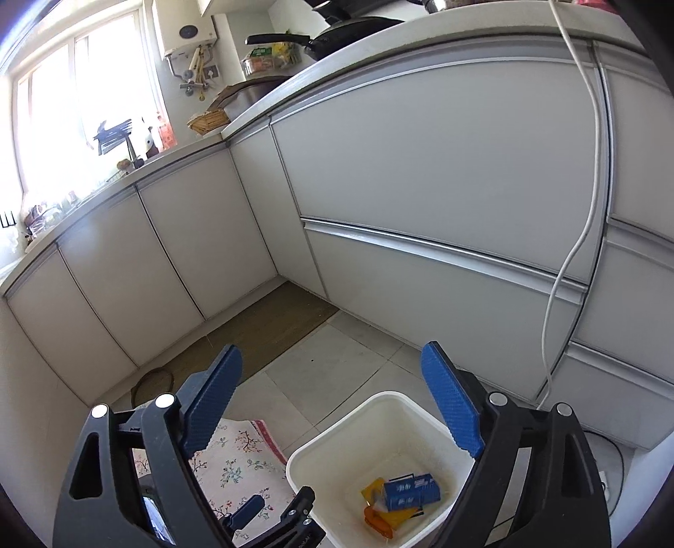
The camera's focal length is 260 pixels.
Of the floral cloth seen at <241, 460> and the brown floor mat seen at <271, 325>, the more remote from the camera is the brown floor mat.
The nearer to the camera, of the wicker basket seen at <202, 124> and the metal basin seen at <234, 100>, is the metal basin.
